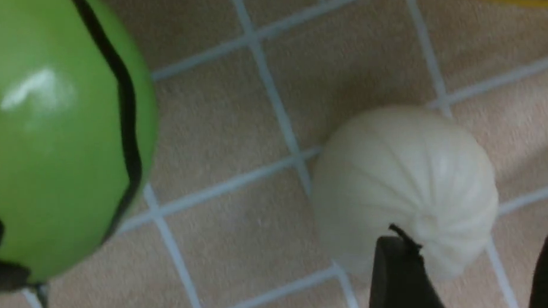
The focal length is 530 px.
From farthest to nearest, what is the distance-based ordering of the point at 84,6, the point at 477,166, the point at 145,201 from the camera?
the point at 145,201, the point at 477,166, the point at 84,6

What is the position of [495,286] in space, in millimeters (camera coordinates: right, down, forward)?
(73, 44, 179)

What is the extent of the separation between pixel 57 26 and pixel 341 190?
0.282 ft

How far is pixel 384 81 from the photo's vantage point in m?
0.165

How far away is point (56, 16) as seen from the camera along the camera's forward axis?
0.104m

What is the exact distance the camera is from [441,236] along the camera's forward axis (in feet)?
0.477

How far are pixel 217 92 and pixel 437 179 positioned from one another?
0.228ft

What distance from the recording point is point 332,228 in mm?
157

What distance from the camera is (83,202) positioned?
11.3cm

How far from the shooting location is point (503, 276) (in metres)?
0.178

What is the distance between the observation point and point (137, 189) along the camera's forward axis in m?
0.126

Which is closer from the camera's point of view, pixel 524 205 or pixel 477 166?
pixel 477 166

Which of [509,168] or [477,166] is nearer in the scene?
[477,166]

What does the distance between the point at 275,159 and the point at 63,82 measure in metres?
0.080

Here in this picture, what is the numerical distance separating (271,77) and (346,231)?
52mm

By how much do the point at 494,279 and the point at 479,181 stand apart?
0.049m

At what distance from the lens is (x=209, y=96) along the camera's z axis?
0.165m

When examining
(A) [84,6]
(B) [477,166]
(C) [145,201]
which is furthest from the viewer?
(C) [145,201]

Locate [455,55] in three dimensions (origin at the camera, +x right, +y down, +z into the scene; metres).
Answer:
(0.055, -0.030, 0.164)

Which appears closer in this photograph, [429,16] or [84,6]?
[84,6]

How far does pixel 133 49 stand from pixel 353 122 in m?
0.067

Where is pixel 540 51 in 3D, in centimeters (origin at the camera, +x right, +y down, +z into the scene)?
(8.1, -3.1, 16.5)

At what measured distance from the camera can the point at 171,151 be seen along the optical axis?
0.168m
